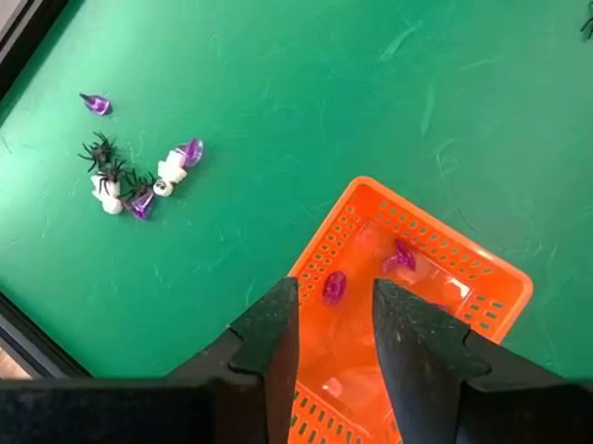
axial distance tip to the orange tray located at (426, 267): 14.8 cm
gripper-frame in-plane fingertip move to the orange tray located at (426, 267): right by 7.5 cm and down by 6.3 cm
